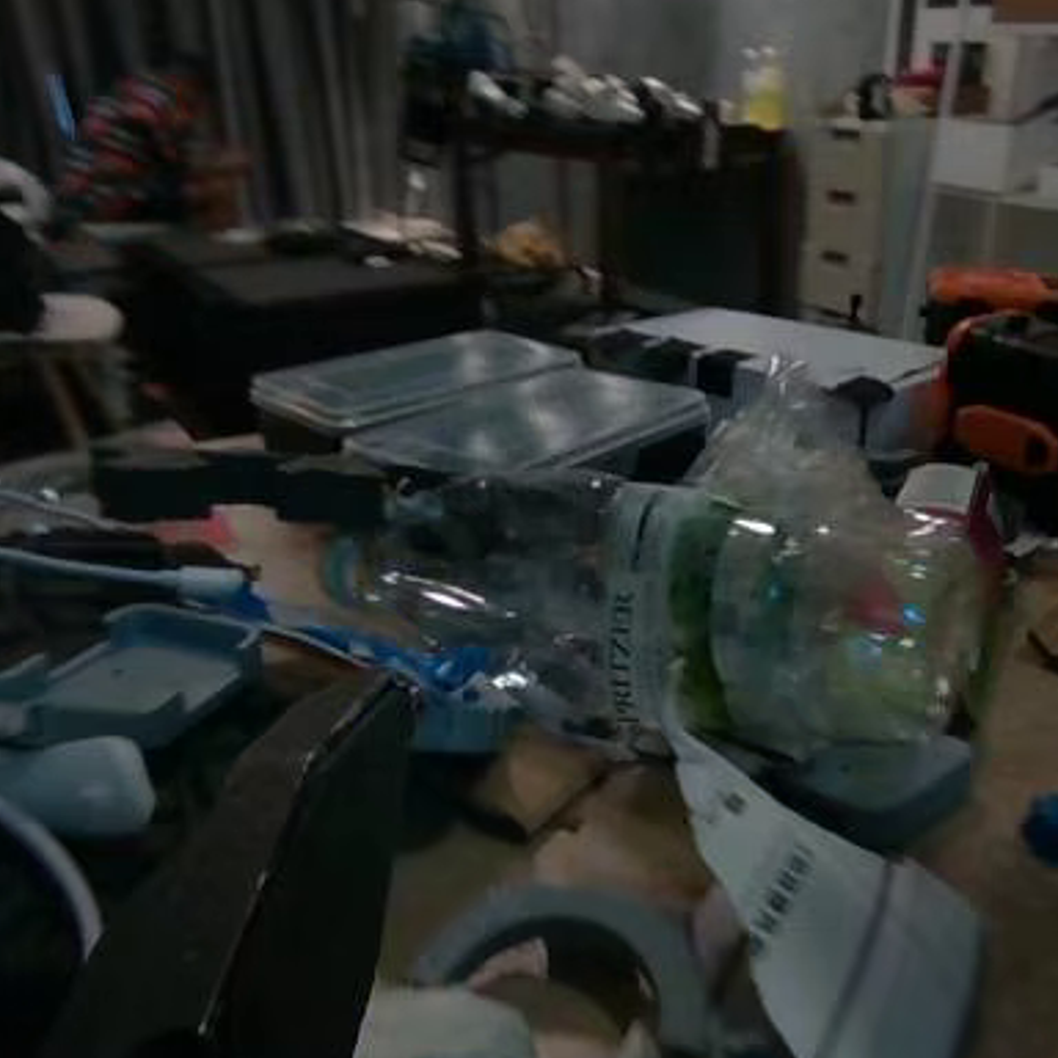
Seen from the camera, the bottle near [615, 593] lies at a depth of 31.5 centimetres.
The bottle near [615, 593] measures 7.5 centimetres across.
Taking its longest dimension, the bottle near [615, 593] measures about 20.9 centimetres.
